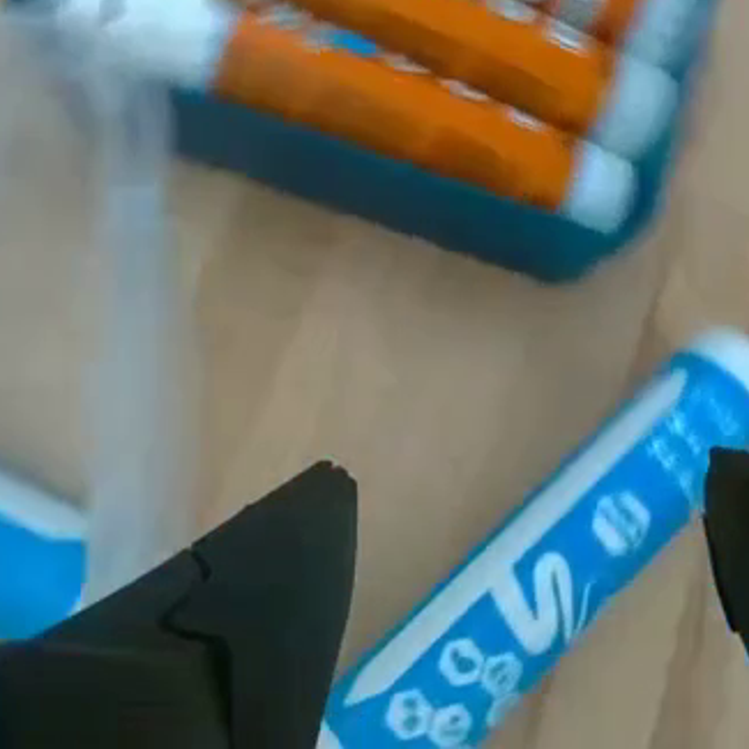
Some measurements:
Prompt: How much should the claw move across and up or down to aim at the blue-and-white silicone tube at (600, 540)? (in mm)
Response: right: 41, down: 103

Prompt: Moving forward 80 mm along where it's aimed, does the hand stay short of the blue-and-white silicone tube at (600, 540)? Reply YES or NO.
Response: YES.

